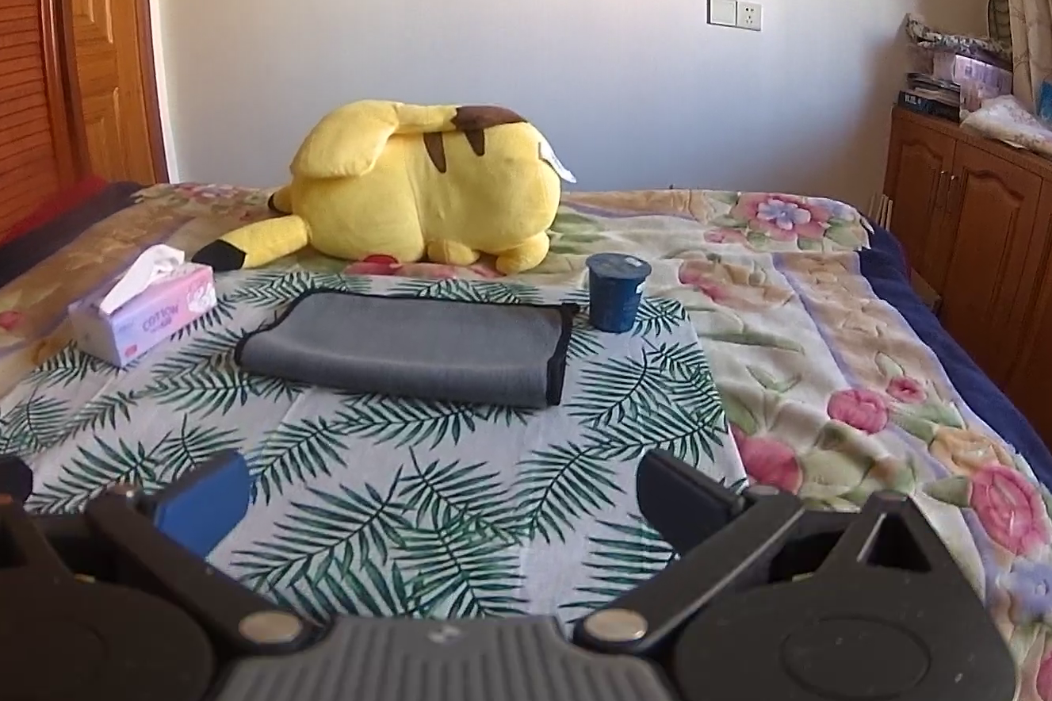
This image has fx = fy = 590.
What's the real length of the dark blue cup, longest dimension (cm)? Answer in JSON.
Answer:
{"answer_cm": 8.1}
Which is at less depth: the grey towel or the yellow plush toy? Answer in JSON.
Answer:
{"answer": "grey towel"}
Can you see whether the leaf-print cloth @ (388, 507) or the dark blue cup is farther from the camera? Answer in JSON.
Answer:
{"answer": "dark blue cup"}
